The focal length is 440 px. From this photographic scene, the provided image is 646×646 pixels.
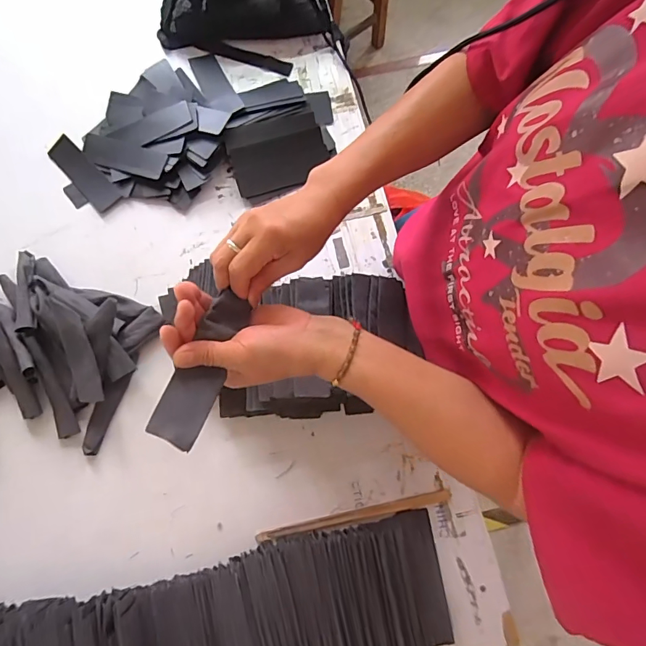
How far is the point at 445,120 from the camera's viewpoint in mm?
400

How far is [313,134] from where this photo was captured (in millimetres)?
698

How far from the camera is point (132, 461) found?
614 millimetres

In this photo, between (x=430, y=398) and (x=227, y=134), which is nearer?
(x=430, y=398)

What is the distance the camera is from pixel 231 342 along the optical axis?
373mm

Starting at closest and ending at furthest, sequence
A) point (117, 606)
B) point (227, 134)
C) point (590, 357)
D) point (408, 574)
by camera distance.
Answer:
point (590, 357) < point (117, 606) < point (408, 574) < point (227, 134)

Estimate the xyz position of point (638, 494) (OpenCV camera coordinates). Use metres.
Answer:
(0.165, 0.089, 0.249)

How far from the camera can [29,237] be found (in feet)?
2.18

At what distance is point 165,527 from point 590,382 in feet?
1.85

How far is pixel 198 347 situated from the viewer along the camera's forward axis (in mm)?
371

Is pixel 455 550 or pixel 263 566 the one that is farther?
pixel 455 550

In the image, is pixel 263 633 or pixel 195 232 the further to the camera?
pixel 195 232

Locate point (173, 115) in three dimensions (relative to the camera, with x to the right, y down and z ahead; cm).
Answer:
(-24.2, -33.6, 67.3)

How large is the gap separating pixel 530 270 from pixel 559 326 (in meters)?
0.04

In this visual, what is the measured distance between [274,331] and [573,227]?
0.23 metres

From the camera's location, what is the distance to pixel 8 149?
70.5 cm

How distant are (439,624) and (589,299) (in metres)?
0.53

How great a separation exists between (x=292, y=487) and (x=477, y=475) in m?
0.31

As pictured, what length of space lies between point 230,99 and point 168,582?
731 millimetres

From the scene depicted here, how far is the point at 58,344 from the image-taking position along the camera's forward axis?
0.59 metres

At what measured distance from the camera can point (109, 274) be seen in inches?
25.89

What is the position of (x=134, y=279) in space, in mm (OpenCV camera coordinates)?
(-297, -69, 664)

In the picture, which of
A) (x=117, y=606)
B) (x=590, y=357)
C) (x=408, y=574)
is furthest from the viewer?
(x=408, y=574)
